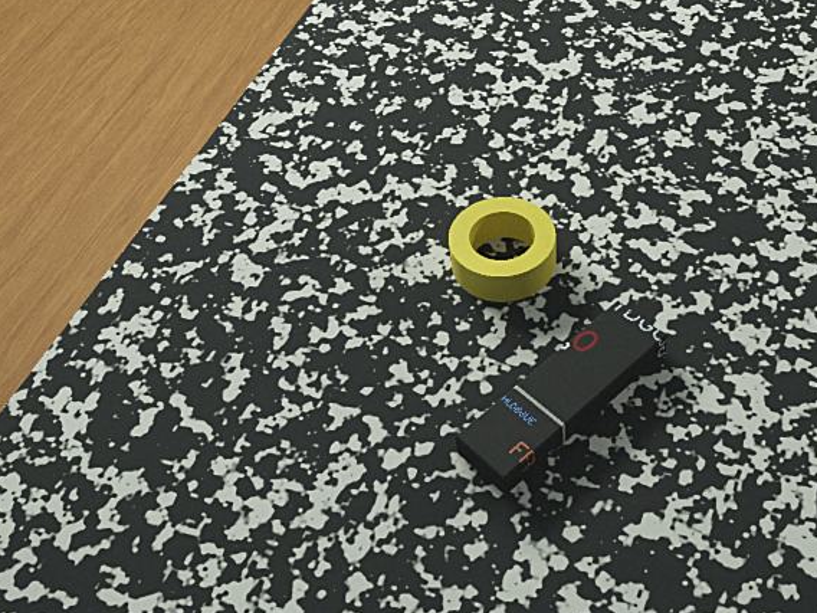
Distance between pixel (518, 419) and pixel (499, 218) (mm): 119 mm
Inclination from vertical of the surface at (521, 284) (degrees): 0°
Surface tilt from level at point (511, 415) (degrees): 0°
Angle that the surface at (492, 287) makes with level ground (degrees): 90°
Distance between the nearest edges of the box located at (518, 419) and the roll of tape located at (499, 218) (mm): 39 mm
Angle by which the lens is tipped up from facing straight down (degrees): 39°
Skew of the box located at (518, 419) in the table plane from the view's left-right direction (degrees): 41°
